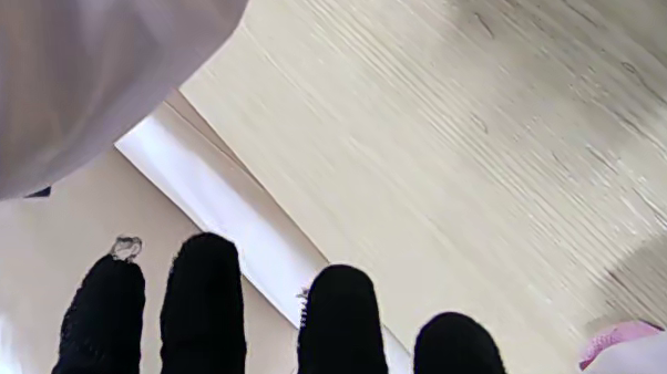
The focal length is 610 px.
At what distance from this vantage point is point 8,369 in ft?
1.45

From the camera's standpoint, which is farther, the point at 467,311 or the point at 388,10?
the point at 467,311

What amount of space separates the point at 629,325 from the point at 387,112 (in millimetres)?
176

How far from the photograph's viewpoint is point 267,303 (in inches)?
21.21

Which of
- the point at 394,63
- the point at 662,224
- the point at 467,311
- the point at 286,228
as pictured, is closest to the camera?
the point at 662,224

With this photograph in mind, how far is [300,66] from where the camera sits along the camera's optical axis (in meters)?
0.45

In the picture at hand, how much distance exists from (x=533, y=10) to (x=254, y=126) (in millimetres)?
312

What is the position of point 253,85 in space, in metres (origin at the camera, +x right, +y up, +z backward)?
(-0.070, 0.087, -0.523)

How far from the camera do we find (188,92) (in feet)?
2.11

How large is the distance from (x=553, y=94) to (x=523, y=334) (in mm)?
185

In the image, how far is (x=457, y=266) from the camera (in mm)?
445

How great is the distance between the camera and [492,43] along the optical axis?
313mm

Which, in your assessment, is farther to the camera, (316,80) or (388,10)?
(316,80)

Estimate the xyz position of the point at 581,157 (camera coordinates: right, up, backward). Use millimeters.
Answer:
(109, 13, -313)

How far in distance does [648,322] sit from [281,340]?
0.27 meters

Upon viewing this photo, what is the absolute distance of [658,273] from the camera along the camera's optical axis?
0.32m

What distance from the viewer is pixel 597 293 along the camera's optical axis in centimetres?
35.6

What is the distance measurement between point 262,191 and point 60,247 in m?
0.20

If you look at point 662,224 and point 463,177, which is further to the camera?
point 463,177

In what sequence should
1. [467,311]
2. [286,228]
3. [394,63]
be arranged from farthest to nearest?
1. [286,228]
2. [467,311]
3. [394,63]

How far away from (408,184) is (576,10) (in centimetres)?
18.4

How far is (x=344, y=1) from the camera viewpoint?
378mm

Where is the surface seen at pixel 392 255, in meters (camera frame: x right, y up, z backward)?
(0.044, -0.055, -0.506)
